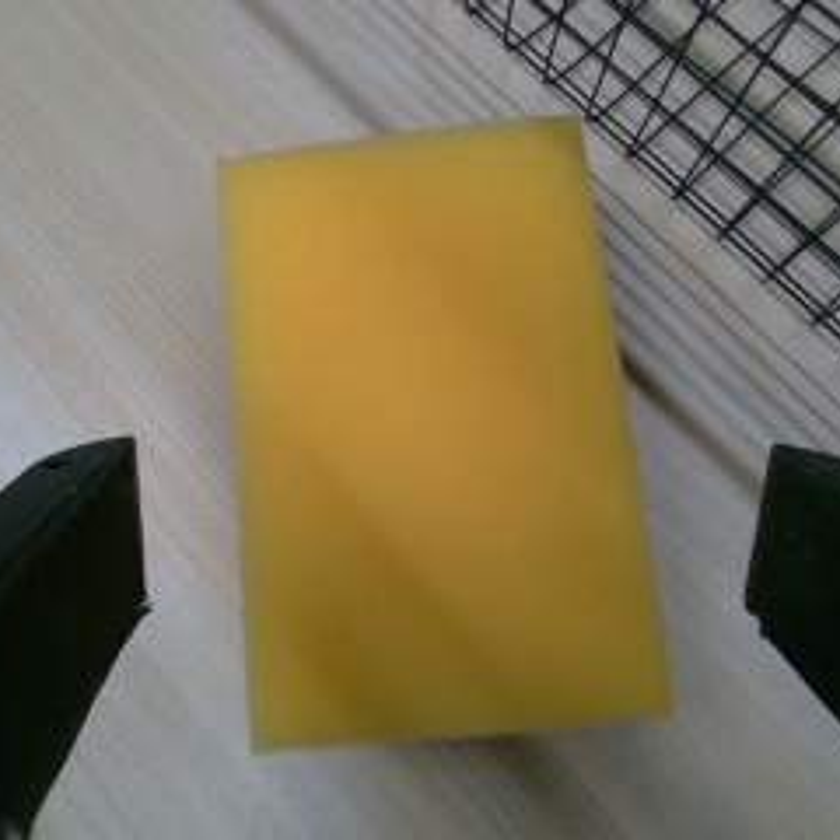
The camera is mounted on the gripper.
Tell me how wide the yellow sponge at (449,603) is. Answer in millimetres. 66 mm
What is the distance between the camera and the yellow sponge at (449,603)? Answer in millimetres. 124 mm
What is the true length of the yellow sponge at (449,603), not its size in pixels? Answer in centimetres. 10.4 cm
